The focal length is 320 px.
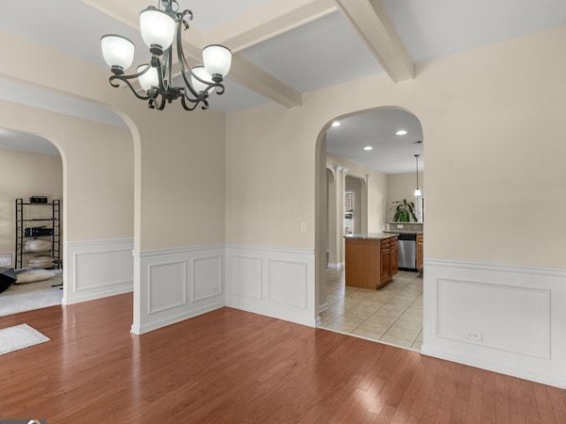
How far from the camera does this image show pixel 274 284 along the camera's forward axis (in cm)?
406

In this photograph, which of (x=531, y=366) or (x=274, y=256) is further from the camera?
(x=274, y=256)

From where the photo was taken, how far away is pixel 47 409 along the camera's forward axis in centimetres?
209

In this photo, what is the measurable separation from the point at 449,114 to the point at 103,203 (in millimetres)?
4933

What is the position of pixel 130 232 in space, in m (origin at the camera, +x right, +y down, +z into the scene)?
(-2.61, 0.35, 5.40)

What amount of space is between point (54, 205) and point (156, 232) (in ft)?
18.8

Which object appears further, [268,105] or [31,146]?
[31,146]

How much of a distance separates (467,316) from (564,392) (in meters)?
0.77

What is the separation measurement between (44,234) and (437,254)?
26.9 ft

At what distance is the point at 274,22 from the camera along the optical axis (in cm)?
229

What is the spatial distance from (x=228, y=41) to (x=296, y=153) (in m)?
1.59

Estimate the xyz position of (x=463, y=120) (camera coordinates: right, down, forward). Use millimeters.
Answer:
(1607, -817, 2840)

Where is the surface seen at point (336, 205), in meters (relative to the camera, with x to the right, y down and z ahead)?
(1.33, -0.15, 7.92)

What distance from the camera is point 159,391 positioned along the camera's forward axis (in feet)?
7.62

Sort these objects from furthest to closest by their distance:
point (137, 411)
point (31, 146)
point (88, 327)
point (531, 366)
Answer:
point (31, 146) → point (88, 327) → point (531, 366) → point (137, 411)

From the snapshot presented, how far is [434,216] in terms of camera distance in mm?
2984

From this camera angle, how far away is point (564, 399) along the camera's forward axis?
226cm

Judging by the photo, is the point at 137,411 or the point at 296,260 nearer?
the point at 137,411

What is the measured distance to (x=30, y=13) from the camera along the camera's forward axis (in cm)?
228

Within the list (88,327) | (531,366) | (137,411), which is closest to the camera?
(137,411)

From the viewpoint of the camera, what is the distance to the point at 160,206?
373 cm

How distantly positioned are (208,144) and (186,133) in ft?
1.18

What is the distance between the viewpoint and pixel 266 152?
4160 millimetres
